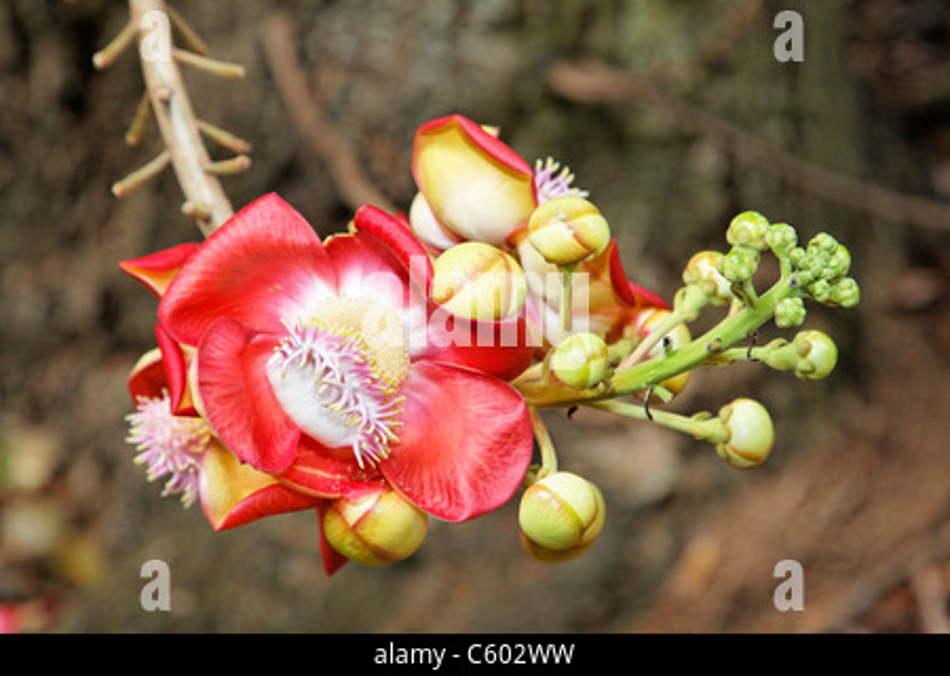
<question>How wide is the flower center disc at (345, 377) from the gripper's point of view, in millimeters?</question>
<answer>Approximately 36 mm.</answer>
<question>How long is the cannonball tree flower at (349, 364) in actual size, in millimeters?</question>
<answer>Approximately 103 mm.</answer>
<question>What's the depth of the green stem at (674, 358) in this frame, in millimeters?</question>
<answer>Approximately 338 mm.</answer>
